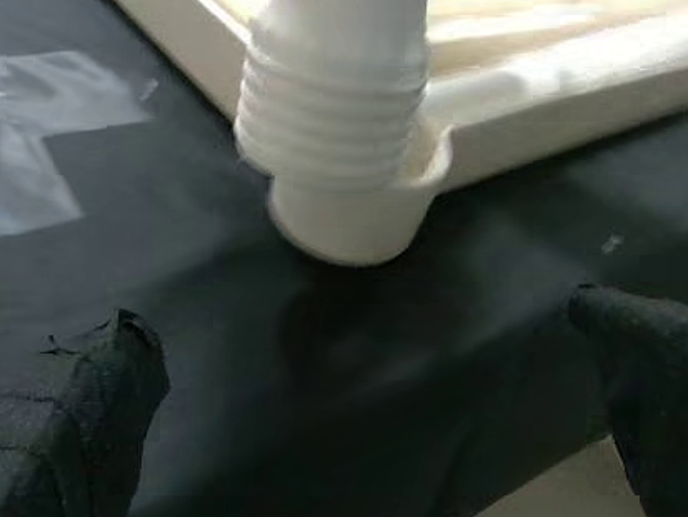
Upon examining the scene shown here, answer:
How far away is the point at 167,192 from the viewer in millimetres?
205

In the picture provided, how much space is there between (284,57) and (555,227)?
0.430 ft

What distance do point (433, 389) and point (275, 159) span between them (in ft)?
0.250

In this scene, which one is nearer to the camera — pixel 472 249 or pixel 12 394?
pixel 12 394

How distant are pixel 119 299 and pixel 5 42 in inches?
5.12

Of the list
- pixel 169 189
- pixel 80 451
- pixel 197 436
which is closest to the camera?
pixel 80 451

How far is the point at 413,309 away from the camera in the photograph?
198mm

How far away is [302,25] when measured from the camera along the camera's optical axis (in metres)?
0.150

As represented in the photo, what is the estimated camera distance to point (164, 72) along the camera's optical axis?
0.821 feet

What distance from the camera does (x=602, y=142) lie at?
29.5 centimetres

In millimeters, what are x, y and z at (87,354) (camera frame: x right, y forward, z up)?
(-31, 82, -12)

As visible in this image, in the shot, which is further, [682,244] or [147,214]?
[682,244]

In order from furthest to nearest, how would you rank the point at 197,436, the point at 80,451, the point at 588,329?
the point at 197,436 > the point at 588,329 > the point at 80,451

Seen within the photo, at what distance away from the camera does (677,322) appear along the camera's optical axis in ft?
0.269

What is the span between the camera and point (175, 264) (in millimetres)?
185

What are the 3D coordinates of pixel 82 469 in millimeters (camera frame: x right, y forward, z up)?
(-28, 73, -23)

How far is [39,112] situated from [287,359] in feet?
0.394

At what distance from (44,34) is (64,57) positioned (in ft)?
0.058

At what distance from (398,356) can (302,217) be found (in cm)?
4.6

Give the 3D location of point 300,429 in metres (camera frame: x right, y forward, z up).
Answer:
(-0.010, 0.161, -0.041)

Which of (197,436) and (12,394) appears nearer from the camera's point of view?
(12,394)

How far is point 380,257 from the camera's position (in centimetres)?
20.1

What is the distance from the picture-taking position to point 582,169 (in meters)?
0.274
